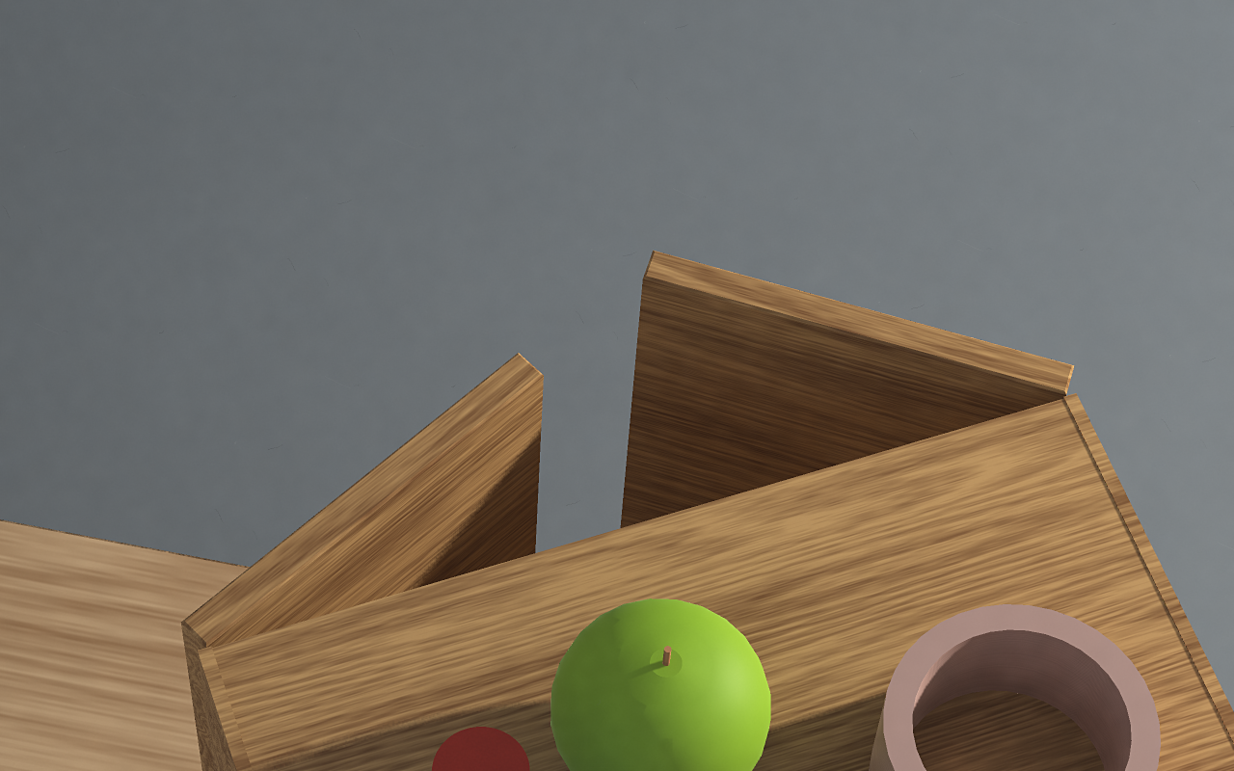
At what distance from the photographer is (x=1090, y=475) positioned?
1288 mm

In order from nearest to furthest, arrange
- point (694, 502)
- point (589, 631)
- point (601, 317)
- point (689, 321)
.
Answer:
point (589, 631)
point (689, 321)
point (694, 502)
point (601, 317)

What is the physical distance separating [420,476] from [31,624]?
20.91 inches

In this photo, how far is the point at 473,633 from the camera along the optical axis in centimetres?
124.2

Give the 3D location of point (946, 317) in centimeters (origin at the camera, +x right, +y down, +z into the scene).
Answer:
(26.0, -5.4, 269.4)

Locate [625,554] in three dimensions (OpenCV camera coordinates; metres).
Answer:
(0.003, 0.063, 1.262)

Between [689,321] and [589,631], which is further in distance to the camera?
[689,321]

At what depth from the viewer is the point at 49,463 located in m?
2.59

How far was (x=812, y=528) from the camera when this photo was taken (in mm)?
1271

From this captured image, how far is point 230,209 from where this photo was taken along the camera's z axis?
271.8 cm

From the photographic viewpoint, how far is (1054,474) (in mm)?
1288

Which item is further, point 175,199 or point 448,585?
point 175,199

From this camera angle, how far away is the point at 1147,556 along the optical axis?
1.27m

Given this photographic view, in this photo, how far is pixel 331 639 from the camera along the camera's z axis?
1.24 m

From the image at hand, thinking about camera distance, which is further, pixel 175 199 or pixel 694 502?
pixel 175 199

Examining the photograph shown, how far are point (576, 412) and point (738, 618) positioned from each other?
1.39 m

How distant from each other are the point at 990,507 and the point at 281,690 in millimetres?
274

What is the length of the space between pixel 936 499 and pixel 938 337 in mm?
72

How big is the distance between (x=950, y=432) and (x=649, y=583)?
0.13 metres

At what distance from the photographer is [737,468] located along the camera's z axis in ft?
4.68

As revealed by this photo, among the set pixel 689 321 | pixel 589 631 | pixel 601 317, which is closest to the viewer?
pixel 589 631

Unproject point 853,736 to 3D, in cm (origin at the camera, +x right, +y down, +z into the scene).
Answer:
(8.5, 12.6, 122.7)

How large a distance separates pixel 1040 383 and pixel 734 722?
0.734 feet
